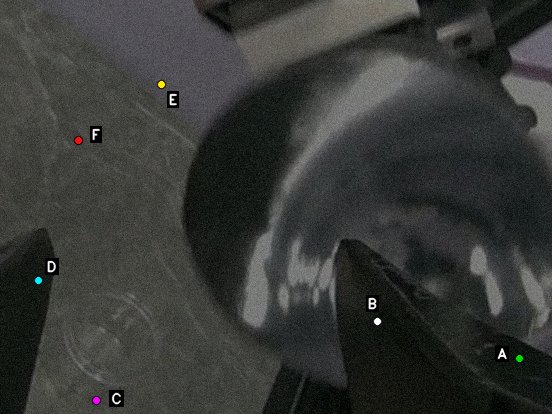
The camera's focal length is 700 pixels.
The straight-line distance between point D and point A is 9.1 centimeters.
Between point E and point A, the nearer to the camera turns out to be point A.
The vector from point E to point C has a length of 48.4 centimeters.
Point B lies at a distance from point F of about 68.7 centimeters.
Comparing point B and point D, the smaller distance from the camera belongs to point B.
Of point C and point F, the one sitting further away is point F.
